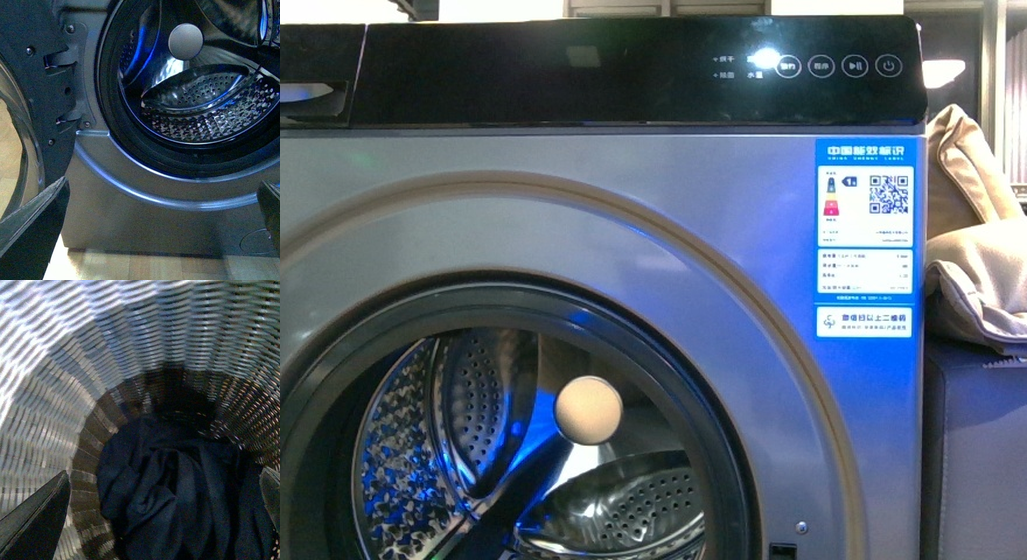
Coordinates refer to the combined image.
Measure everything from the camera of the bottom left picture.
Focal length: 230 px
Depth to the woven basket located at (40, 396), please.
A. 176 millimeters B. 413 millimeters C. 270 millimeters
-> C.
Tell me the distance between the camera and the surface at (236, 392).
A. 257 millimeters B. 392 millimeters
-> B.
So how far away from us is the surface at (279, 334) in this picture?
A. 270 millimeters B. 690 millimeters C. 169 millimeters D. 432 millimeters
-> A.
